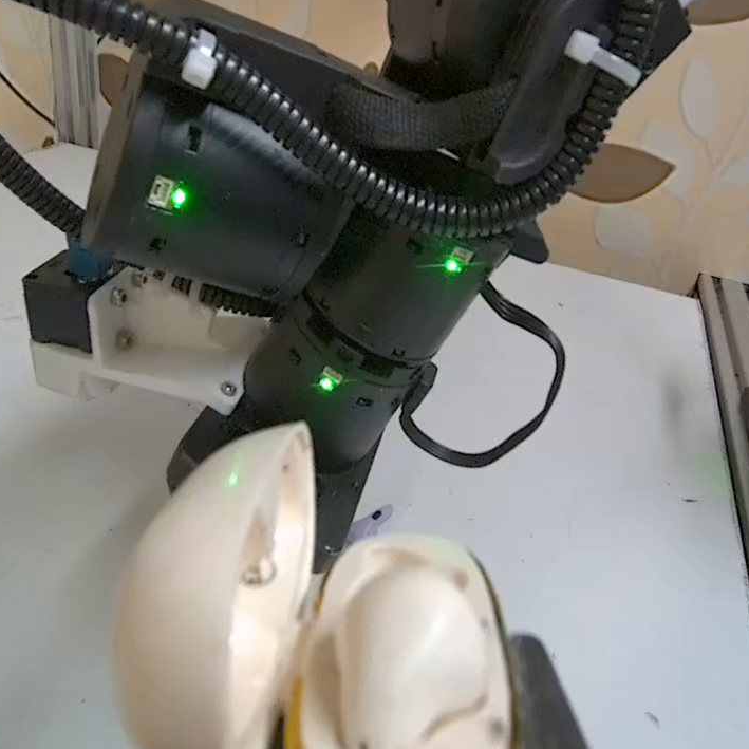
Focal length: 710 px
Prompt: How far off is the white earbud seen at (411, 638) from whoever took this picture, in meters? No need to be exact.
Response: Around 0.07 m.

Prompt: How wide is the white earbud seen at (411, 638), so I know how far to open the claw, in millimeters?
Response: Around 14 mm.

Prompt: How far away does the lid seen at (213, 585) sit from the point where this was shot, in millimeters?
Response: Around 70 mm.

